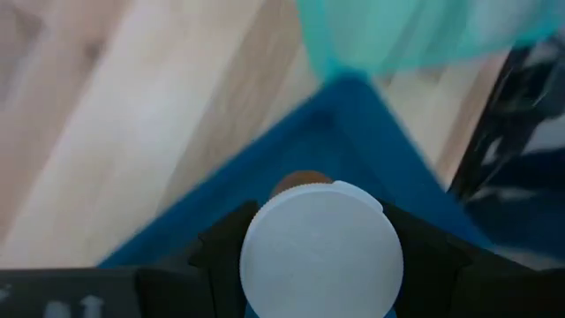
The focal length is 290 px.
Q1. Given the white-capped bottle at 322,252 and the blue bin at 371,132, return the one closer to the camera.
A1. the white-capped bottle

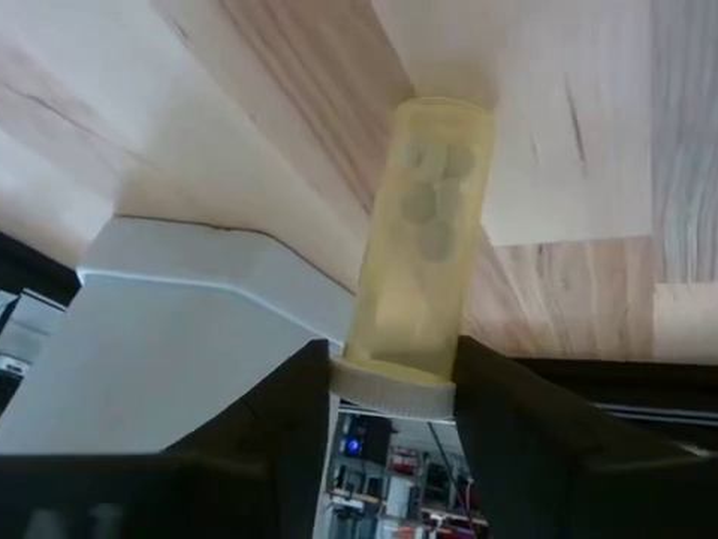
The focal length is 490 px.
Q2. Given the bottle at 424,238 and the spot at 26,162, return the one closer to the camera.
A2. the bottle at 424,238

